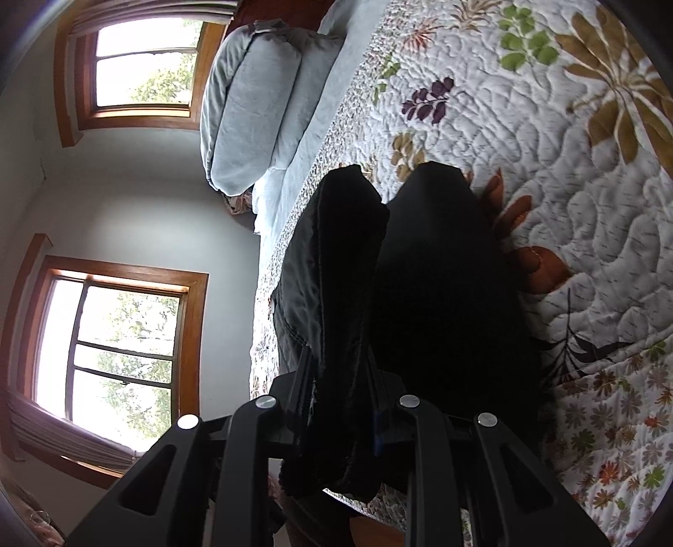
Please compute the straight-line distance between the surface at (368,138) and the surface at (435,239). Use inches. Round it.
12 inches
Where along the depth axis is the surface at (368,138), counting from the camera? Use inches. Round it.
14 inches
Depth reading at the surface at (465,240)? Use inches. Round it.
5 inches
Compute the depth of the surface at (304,170) in camera coordinates. Use inches. Round it.
31 inches
Find the depth of the surface at (435,239). Use inches. Round it.
5 inches
Say the depth of the surface at (281,188). Use inches. Round it.
43 inches
Say the depth of the surface at (337,336). Use inches. Round it.
4 inches
